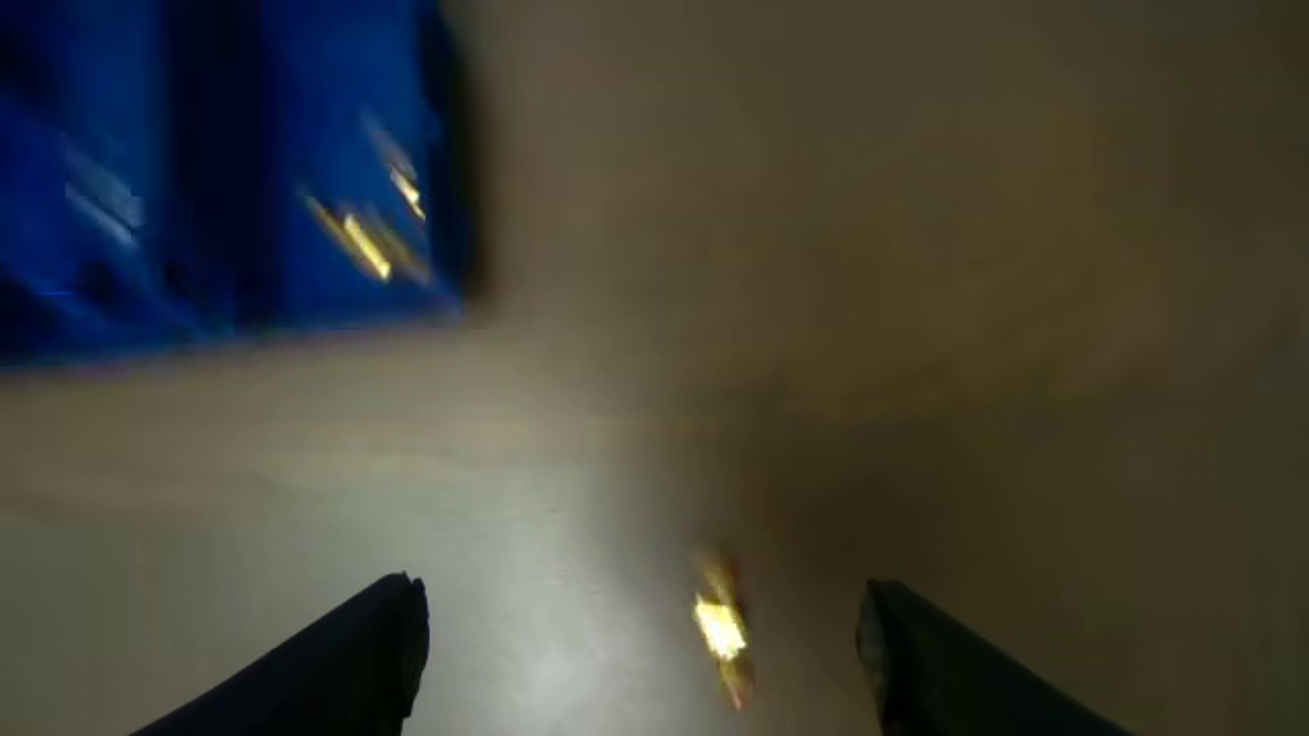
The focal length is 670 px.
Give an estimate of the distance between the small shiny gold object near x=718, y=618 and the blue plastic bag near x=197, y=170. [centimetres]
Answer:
About 27.8 cm.
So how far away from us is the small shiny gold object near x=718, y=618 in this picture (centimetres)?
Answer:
About 28.9 cm.
